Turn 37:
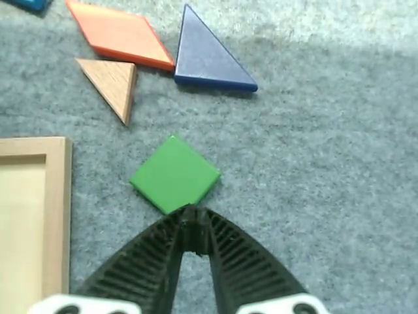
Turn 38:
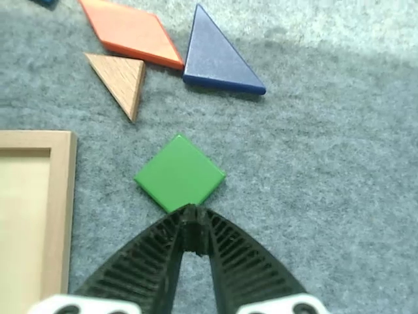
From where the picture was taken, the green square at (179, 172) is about 15.7 cm away.
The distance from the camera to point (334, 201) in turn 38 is 16.9 cm.
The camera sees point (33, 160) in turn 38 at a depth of 16.1 cm.
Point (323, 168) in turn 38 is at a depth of 17.2 cm.
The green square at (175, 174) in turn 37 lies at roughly 15.7 cm from the camera.
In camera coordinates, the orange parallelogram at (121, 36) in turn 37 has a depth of 17.0 cm.
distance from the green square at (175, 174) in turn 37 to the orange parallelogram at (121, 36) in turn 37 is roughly 8.6 cm
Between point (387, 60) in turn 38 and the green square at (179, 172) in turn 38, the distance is 14.7 cm.
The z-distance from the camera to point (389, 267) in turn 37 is 16.3 cm.
